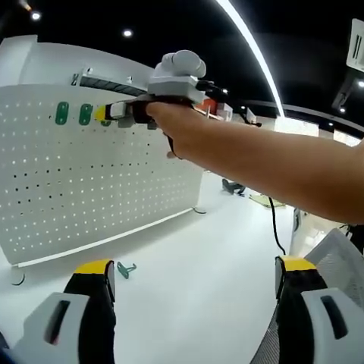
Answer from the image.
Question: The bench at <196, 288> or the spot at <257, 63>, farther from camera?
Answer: spot at <257, 63>

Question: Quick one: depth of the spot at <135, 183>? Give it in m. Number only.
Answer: 0.418

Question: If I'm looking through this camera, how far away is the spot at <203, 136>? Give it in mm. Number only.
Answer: 166

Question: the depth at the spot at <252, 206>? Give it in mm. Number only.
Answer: 800

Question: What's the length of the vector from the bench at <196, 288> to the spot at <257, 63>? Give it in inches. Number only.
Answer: 149.2

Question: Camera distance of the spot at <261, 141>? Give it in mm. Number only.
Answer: 140

